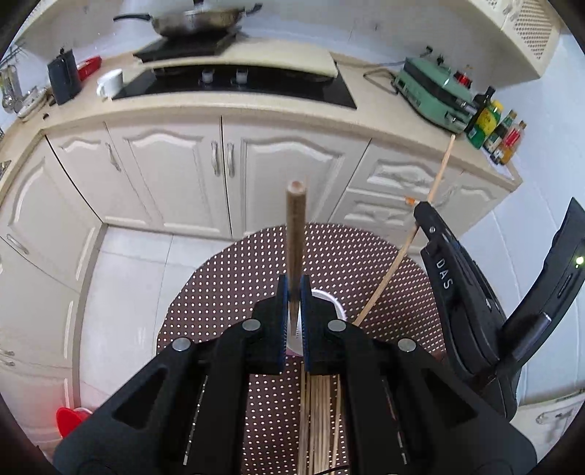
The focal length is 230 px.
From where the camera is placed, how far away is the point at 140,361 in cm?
71.5

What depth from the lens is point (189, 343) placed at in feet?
0.210

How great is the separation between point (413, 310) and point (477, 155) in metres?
0.697

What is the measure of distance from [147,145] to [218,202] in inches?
13.50

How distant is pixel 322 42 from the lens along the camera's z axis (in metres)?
0.731

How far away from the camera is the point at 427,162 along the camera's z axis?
0.604 m

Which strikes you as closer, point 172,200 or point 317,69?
point 317,69

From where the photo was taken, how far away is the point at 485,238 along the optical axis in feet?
2.675

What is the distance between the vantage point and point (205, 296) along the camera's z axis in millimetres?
325

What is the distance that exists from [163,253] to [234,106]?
0.872 m

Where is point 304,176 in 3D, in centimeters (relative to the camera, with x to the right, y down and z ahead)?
(3.4, -15.4, 69.0)

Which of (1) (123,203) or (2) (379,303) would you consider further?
(1) (123,203)

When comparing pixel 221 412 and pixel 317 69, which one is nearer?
pixel 221 412

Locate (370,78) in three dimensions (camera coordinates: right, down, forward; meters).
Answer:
(0.313, -0.607, 0.740)

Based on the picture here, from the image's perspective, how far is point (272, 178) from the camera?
27.35 inches

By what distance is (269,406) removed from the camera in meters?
0.251

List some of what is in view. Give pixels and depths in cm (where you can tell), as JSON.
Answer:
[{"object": "dark chopstick", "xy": [294, 252]}, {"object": "round table", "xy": [234, 278], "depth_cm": 34.9}, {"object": "paper cup", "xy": [339, 308]}]

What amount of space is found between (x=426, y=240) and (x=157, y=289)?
140.3 cm
